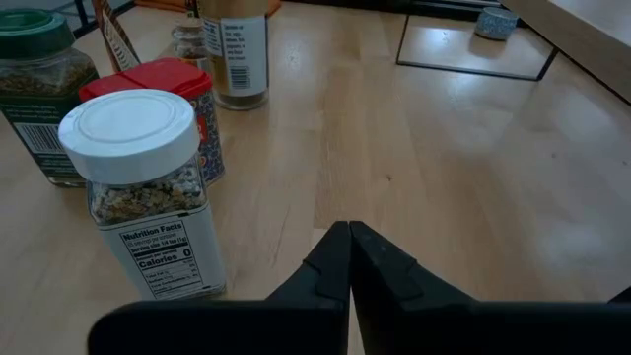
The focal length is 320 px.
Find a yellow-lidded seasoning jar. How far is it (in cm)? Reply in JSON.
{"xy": [235, 18], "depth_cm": 25.8}
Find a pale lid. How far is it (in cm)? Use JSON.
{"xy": [128, 132], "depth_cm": 10.9}
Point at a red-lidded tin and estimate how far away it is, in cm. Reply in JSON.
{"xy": [170, 75], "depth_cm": 19.3}
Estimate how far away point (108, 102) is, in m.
0.121
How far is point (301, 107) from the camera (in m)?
0.334
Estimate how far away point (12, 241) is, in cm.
19.2
